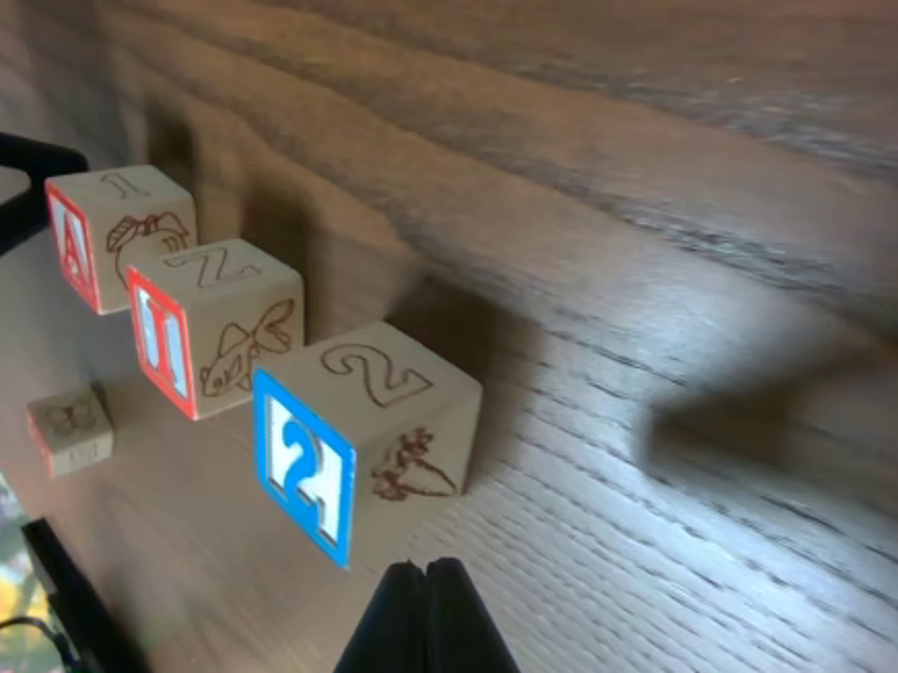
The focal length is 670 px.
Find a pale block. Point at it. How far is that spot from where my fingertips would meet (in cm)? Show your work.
Where the fingertips would meet: pixel (414, 612), depth: about 9.5 cm
Pale block: pixel (122, 208), depth: about 17.0 cm
Forward = object depth - fingertip depth = 17.0 - 9.5 = 7.5 cm
Right of the fingertips: about -7.5 cm
Down from the fingertips: about -7.5 cm
Distance = sqrt(forward^2 + right^2 + down^2) = sqrt(7.5^2 + (-7.5)^2 + (-7.5)^2) = 13.0 cm
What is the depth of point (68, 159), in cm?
20.2
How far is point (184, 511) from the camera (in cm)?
28.1
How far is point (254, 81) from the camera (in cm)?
14.3
